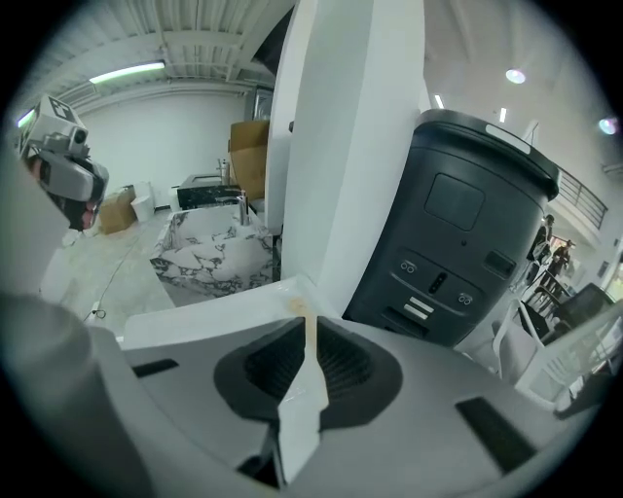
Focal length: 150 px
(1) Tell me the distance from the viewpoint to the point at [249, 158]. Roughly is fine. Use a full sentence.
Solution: Looking through the camera, the point at [249, 158] is about 1093 mm away.
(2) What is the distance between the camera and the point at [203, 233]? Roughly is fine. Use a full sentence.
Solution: The distance from the camera to the point at [203, 233] is 773 mm.
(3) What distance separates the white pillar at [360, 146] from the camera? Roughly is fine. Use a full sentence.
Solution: In camera coordinates, the white pillar at [360, 146] has a depth of 224 mm.
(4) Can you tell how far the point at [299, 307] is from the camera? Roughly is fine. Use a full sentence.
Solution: Along the camera's viewing axis, the point at [299, 307] is 333 mm out.
